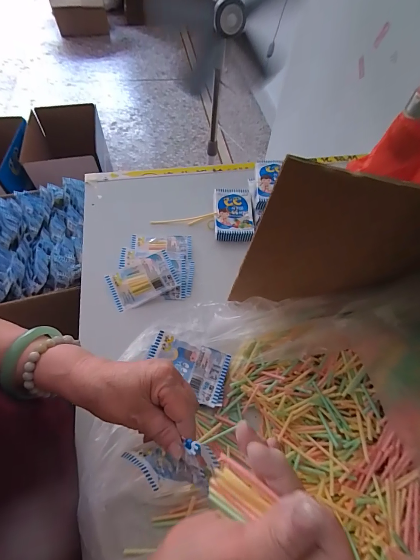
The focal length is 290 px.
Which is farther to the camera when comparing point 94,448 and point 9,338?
point 94,448

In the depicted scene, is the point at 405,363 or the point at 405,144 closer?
the point at 405,363

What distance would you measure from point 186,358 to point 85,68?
8.957ft

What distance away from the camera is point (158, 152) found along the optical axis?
169.7cm

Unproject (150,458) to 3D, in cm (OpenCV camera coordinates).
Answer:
(-6.0, 18.1, 29.4)

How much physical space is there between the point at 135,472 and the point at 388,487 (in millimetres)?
268

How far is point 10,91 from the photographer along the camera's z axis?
2047 mm

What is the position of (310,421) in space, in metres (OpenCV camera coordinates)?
(0.126, 0.178, 0.364)

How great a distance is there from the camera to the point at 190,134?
5.722ft

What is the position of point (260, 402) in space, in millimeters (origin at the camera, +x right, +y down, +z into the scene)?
(66, 158, 375)

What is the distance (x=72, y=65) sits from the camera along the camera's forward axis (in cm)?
222.4

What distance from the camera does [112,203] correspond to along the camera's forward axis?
573 mm

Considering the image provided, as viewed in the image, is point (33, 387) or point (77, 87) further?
point (77, 87)

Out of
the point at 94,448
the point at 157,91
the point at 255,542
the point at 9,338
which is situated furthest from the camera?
the point at 157,91

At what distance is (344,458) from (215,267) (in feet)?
1.139

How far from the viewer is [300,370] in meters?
0.374

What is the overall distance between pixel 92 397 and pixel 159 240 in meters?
0.309

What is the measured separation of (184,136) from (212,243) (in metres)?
1.472

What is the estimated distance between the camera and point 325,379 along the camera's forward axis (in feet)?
1.179

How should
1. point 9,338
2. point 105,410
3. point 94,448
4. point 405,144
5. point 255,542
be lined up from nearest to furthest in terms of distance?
point 255,542, point 105,410, point 9,338, point 94,448, point 405,144

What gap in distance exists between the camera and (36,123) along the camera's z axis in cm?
110.1

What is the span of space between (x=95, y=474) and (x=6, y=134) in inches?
45.65

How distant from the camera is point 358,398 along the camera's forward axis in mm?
339
